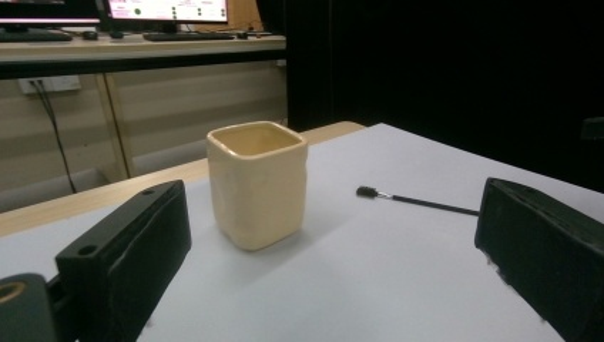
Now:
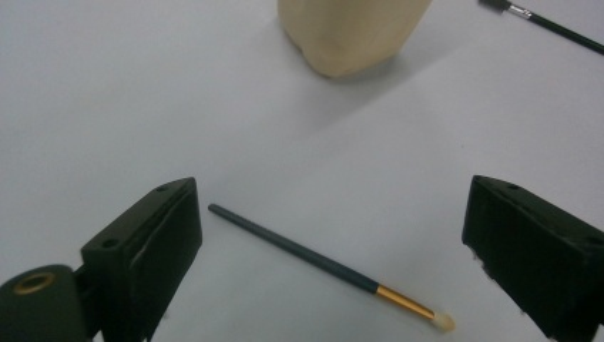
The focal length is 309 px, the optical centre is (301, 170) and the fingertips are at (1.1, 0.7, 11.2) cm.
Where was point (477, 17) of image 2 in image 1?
[358, 203]
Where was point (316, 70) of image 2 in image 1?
[241, 247]
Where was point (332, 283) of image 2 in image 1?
out of view
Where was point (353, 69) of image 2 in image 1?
[267, 241]
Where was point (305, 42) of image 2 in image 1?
[229, 229]
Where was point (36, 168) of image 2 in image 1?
out of view
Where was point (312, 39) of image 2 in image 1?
[232, 225]
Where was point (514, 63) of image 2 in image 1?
[389, 224]
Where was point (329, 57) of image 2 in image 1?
[245, 234]
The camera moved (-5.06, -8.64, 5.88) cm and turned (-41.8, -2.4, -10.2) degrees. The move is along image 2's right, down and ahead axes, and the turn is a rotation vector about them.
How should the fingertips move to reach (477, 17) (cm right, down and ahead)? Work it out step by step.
Same point in image 1: (358, 203)
Lens distortion: small
Corrected for the turn = (358, 203) rotated by (41.8, 2.4, 10.2) degrees = (401, -36)
Shift in x = 401 − 477 = -76 px
Pixels from centre = 401 − 301 = 100 px
Depth = (focal length × move right − pixels from centre × move ahead) ÷ shift = (309 × (-5.06) − 100 × 5.88) ÷ (-76) = (-1563.54 − 588) ÷ (-76) = -2151.54 ÷ (-76) = 28.3 cm
Right of the camera ≈ 16.4 cm
Down from the camera ≈ -14.2 cm
From the fingertips = (right, down, depth) − fingertips = (16.4, -14.2, 28.3) − (1.1, 0.7, 11.2) = (15.3, -14.9, 17.1) cm
Between the fingers? no
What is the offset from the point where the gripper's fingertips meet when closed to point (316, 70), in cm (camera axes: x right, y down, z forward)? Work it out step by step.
Same point in image 1: (241, 247)
Lens distortion: small
Corrected for the turn = (241, 247) rotated by (41.8, 2.4, 10.2) degrees = (257, -4)
Shift in y = -4 − 70 = -74 px
Pixels from centre = -4 − 170 = -174 px
Depth = (focal length × move down − pixels from centre × move ahead) ÷ shift = (309 × (-8.64) − (-174) × 5.88) ÷ (-74) = (-2669.76 − (-1023.12)) ÷ (-74) = -1646.64 ÷ (-74) = 22.3 cm
Right of the camera = (x − centre x) × depth ÷ focal length = (316 − 301) × 22.3 ÷ 309 = 1.1 cm
Down from the camera = (y − centre y) × depth ÷ focal length = (70 − 170) × 22.3 ÷ 309 = -7.2 cm
From the fingertips = (right, down, depth) − fingertips = (1.1, -7.2, 22.3) − (1.1, 0.7, 11.2) = (0.0, -7.9, 11.1) cm
Between the fingers? no
